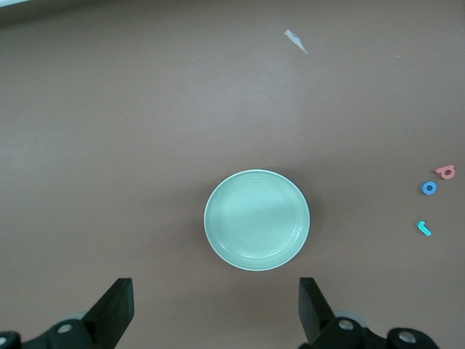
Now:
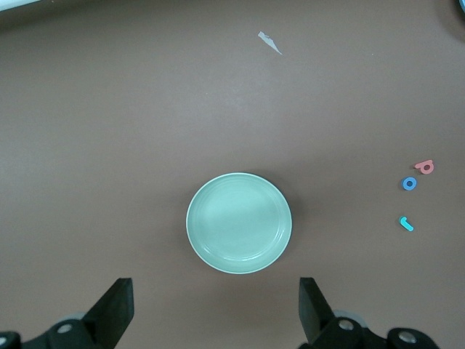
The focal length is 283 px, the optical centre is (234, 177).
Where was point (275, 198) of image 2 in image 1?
[293, 197]
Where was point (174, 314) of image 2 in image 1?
[187, 308]
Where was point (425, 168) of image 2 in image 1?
[446, 173]
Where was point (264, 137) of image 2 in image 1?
[286, 135]
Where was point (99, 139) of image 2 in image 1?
[121, 130]
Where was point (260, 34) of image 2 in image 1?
[287, 32]
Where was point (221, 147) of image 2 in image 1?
[242, 144]
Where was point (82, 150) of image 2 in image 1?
[103, 141]
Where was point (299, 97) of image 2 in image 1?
[323, 96]
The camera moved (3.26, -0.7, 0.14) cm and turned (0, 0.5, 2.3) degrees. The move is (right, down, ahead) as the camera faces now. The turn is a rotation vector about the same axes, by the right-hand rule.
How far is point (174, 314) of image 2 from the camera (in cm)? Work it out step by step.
Same point in image 1: (187, 308)
Lens distortion: small
Without the rotation = (187, 308) rotated by (0, -0.5, -2.3) degrees = (190, 310)
Shift in x = 190 - 174 = 16 px
Pixels from centre = 190 - 234 = -44 px
Depth = (focal length · move right - pixels from centre · move ahead) / shift = (283 · 3.26 - (-44) · 0.14) / 16 = (922.58 - (-6.16)) / 16 = 928.74 / 16 = 58.0 cm
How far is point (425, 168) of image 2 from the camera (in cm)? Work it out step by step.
Same point in image 1: (446, 173)
Lens distortion: small
Without the rotation = (446, 173) rotated by (0, -0.5, -2.3) degrees = (442, 165)
Shift in x = 442 - 425 = 17 px
Pixels from centre = 442 - 234 = 208 px
Depth = (focal length · move right - pixels from centre · move ahead) / shift = (283 · 3.26 - 208 · 0.14) / 17 = (922.58 - 29.12) / 17 = 893.46 / 17 = 52.6 cm
